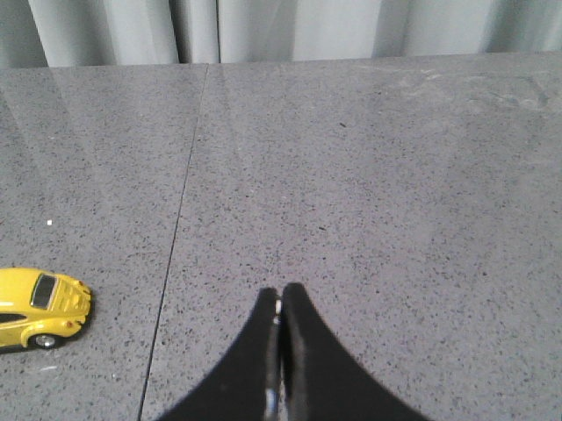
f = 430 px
[INFO] measured fingertip distance to the yellow beetle seen at <44, 304>: 21.6 cm
